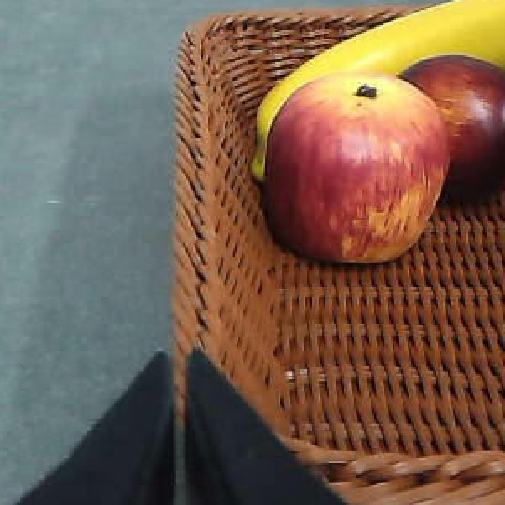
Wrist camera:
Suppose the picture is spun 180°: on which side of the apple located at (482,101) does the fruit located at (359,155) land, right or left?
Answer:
right
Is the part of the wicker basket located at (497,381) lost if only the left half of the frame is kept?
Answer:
yes
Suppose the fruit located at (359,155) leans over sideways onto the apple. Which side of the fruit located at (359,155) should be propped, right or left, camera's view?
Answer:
right
